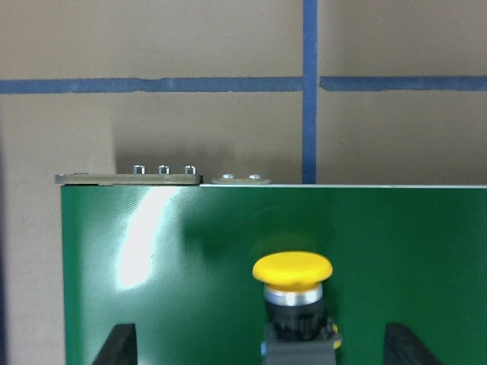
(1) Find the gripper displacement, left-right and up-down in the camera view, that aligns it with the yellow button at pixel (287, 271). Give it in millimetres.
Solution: right 18 mm, up 3 mm
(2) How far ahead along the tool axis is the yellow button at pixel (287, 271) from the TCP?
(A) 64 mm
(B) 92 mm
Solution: (A)
